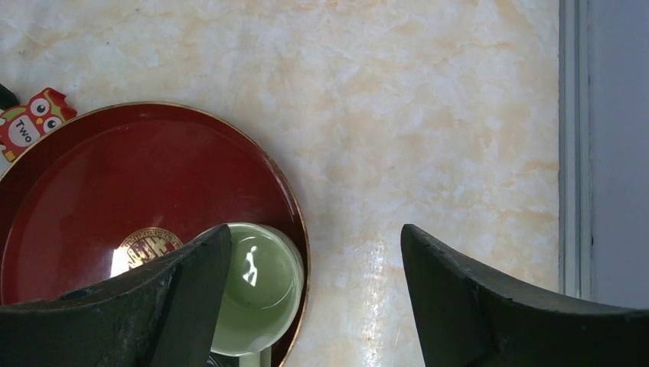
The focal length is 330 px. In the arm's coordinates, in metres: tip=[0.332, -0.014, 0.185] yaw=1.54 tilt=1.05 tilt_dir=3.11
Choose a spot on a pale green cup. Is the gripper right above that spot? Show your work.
Pale green cup: pixel (256, 293)
Spot straight below the gripper: (318, 238)
Offset right in the image ≈ -0.056 m
Offset up in the image ≈ -0.051 m
Image right, in the arm's axes = (cos(yaw), sin(yaw)) = (cos(1.54), sin(1.54)) = (0.031, 1.000)
Image up, in the arm's axes = (-sin(yaw), cos(yaw)) = (-1.000, 0.031)
Move = offset right * image right + offset up * image up = -0.056 * (0.031, 1.000) + (-0.051) * (-1.000, 0.031) = (0.049, -0.058) m
New position = tip + move = (0.332, -0.014) + (0.049, -0.058) = (0.381, -0.072) m
Length of the move = sqrt(0.049^2 + (-0.058)^2) = 0.076 m
Lined up (within 0.02 m)? 0.076 >= 0.02, so no
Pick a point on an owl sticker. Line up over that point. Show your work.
Owl sticker: pixel (30, 123)
Spot straight below the gripper: (318, 238)
Offset right in the image ≈ -0.272 m
Offset up in the image ≈ 0.105 m
Image right, in the arm's axes = (cos(yaw), sin(yaw)) = (cos(1.54), sin(1.54)) = (0.031, 1.000)
Image up, in the arm's axes = (-sin(yaw), cos(yaw)) = (-1.000, 0.031)
Move = offset right * image right + offset up * image up = -0.272 * (0.031, 1.000) + 0.105 * (-1.000, 0.031) = (-0.113, -0.269) m
New position = tip + move = (0.332, -0.014) + (-0.113, -0.269) = (0.219, -0.283) m
Length of the move = sqrt((-0.113)^2 + (-0.269)^2) = 0.292 m
Lined up to begin with (within 0.02 m)? 0.292 >= 0.02, so no
